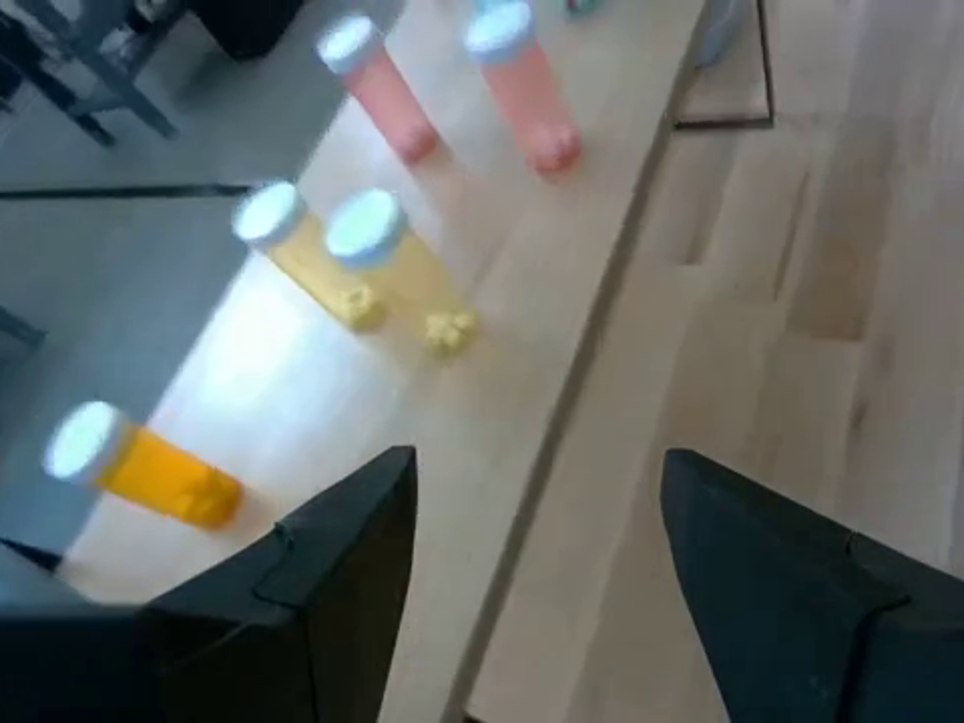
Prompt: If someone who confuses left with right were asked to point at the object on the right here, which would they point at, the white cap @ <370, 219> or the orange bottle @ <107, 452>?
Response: The orange bottle

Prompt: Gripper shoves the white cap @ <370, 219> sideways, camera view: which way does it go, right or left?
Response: Left

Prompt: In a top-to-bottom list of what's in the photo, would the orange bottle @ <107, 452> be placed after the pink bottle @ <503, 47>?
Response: Yes

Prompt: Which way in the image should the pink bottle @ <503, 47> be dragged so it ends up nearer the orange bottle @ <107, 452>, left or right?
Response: Left

